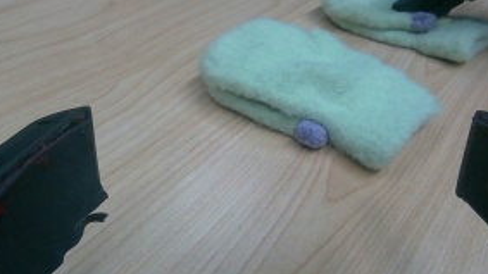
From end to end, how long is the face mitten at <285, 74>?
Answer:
Looks like 104 millimeters.
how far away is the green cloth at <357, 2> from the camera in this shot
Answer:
The camera is 268 millimeters from the green cloth at <357, 2>.
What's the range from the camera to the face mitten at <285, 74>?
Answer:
That's 187 millimeters.
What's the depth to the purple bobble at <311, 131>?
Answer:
The purple bobble at <311, 131> sits about 172 millimeters away.
